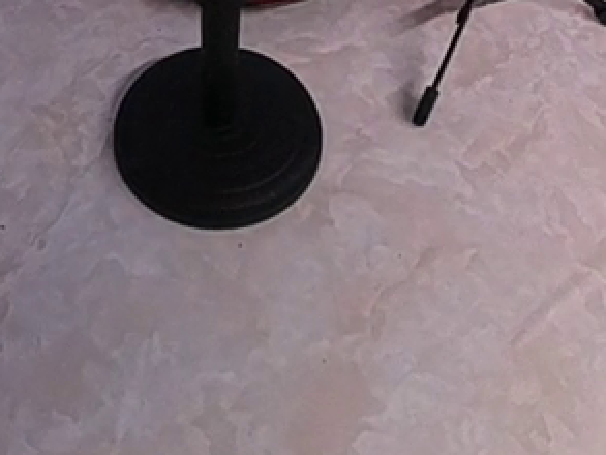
[INFO] est. distance the surface at <172, 243> to the surface at <317, 251>: 7.2 centimetres
[INFO] depth reading for the surface at <317, 251>: 36.4 centimetres
[INFO] deeper of the surface at <538, 42> and the surface at <278, 443>: The surface at <538, 42>
[INFO] the surface at <58, 79> depth estimate: 39.6 centimetres
[INFO] camera depth of the surface at <172, 243>: 35.7 centimetres
[INFO] depth of the surface at <209, 168>: 36.2 centimetres
